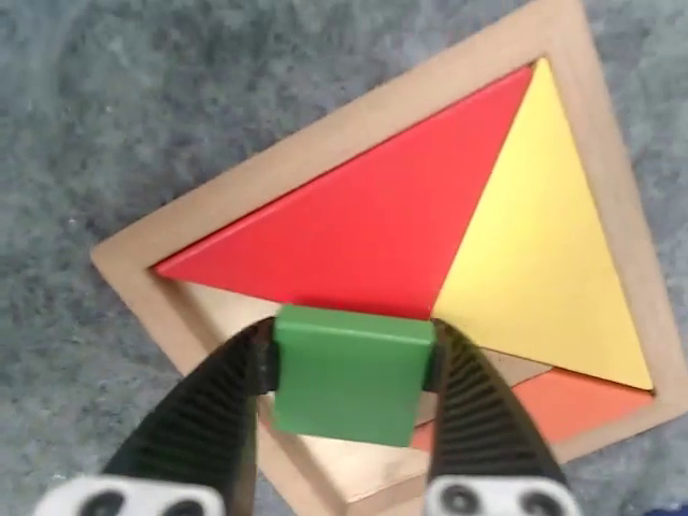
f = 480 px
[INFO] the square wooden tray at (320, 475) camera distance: 15.1 cm
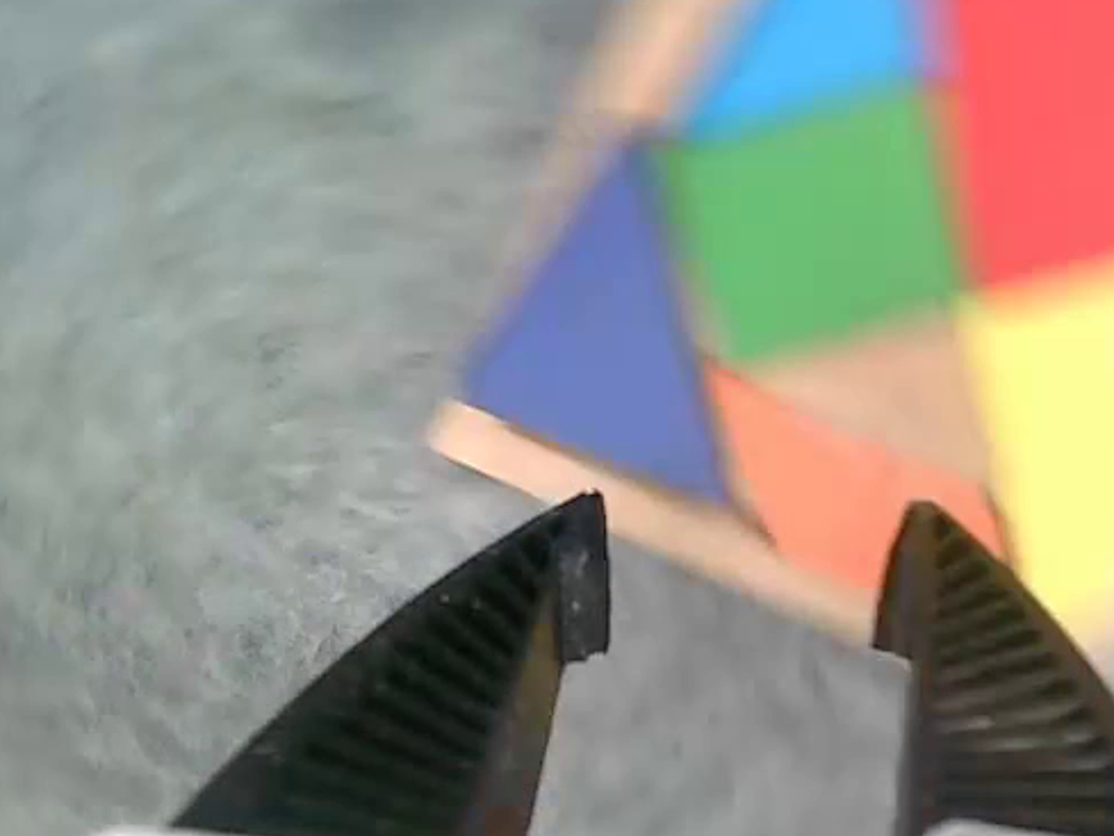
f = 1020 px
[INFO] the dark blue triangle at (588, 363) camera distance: 15.8 cm
